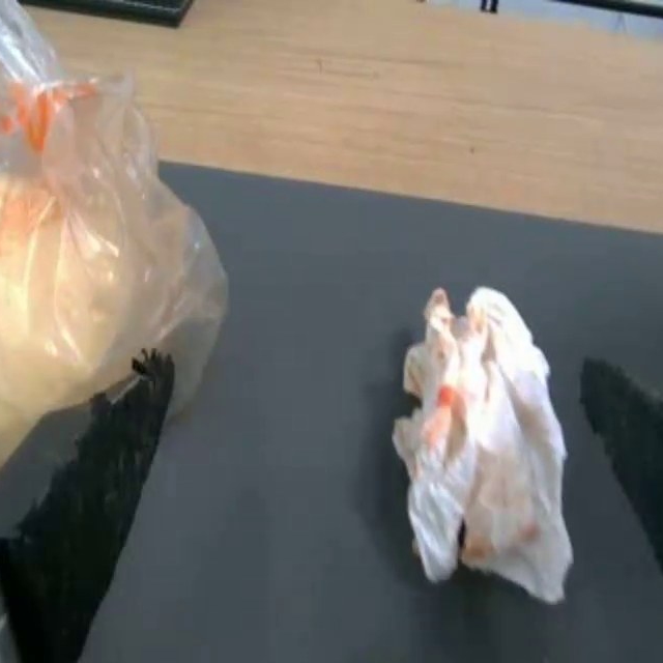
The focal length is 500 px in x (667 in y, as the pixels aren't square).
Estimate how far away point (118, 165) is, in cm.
12.6
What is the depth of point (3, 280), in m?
0.108
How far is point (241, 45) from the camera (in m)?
0.320
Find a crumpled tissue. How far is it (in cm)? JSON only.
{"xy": [487, 440], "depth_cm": 12.0}
